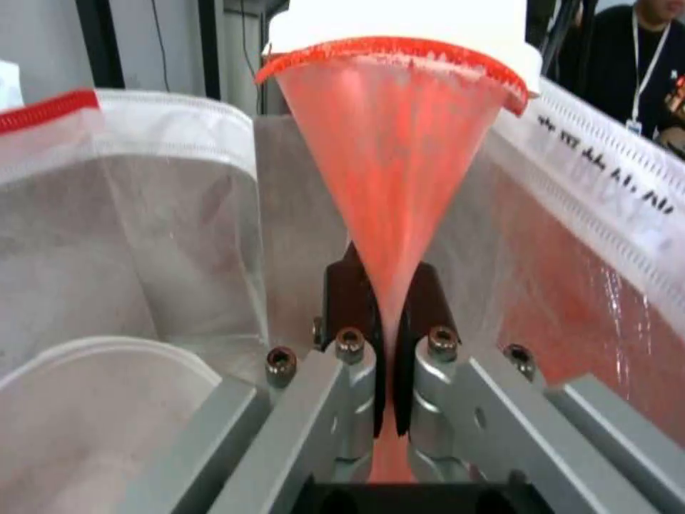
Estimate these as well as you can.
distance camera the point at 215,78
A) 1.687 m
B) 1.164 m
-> B
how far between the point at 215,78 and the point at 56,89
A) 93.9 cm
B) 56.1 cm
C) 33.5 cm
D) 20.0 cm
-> B
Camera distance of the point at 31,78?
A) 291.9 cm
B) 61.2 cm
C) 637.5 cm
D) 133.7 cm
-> B
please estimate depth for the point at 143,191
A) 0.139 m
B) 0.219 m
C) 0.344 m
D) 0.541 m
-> B
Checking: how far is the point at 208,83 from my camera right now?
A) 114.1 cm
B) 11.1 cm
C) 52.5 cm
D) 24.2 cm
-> A
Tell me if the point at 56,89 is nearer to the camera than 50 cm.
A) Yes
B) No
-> B
